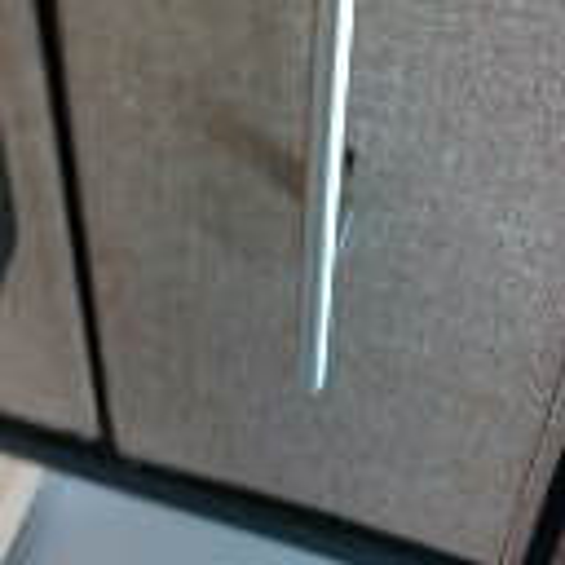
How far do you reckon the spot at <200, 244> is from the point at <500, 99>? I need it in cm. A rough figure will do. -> 12 centimetres
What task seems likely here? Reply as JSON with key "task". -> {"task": "opening or closing a cabinet door or drawer"}
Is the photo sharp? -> No, the photo is rather blurry and low in detail.
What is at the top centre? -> It is a long silver bar handle.
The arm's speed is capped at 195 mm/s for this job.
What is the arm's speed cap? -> The arm's speed is capped at 195 mm/s.
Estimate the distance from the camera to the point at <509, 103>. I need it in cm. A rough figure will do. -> 18 centimetres
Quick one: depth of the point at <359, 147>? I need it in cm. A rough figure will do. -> 20 centimetres
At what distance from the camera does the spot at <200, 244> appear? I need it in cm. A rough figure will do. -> 23 centimetres
